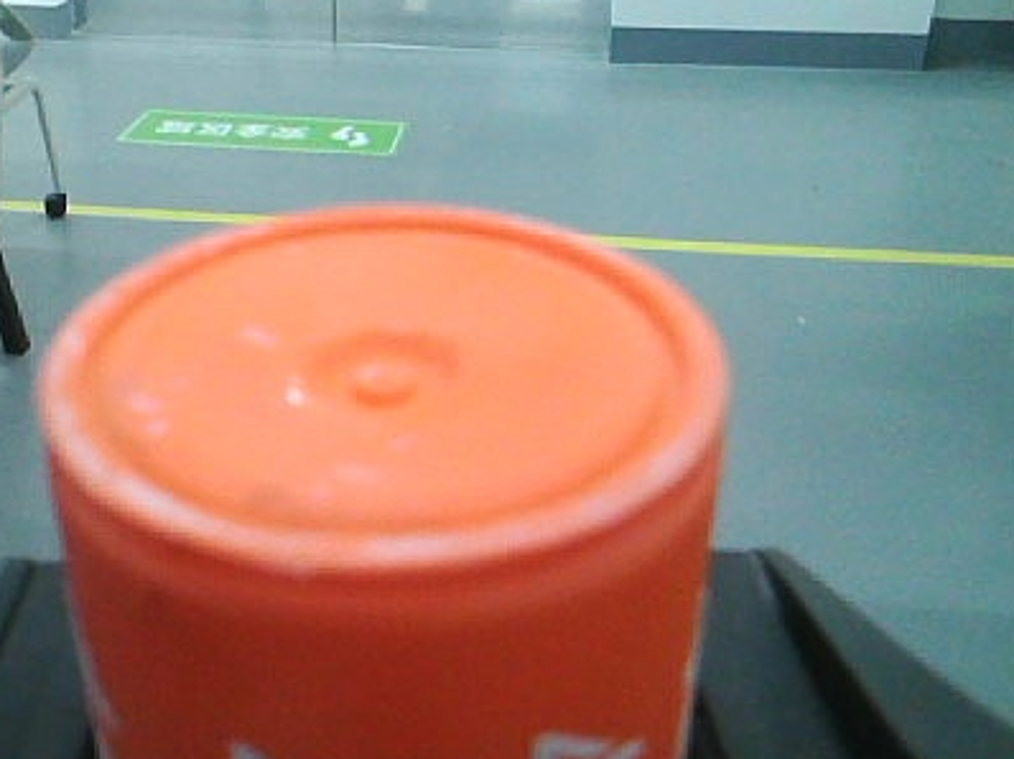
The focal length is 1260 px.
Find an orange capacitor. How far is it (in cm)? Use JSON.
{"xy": [383, 566], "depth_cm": 6.7}
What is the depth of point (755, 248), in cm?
265.5
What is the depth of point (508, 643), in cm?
7.0
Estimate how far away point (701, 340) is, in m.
0.082
